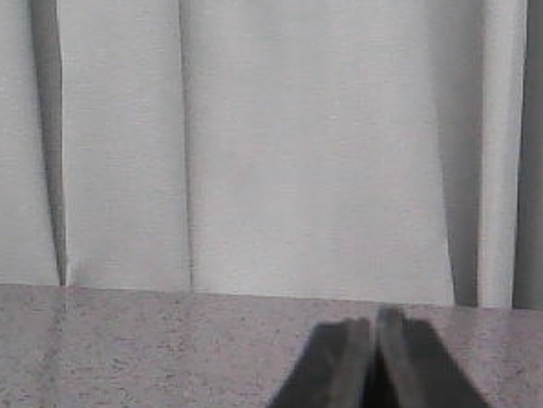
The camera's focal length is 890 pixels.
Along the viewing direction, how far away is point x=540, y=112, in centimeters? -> Its depth is about 66 cm.
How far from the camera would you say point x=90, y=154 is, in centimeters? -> About 63 cm from the camera.
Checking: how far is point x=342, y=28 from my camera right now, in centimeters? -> Estimated at 61 cm.
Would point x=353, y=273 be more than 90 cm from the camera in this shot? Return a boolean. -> False
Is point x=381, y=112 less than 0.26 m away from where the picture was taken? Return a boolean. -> False
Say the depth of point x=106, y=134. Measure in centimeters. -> 63 cm.
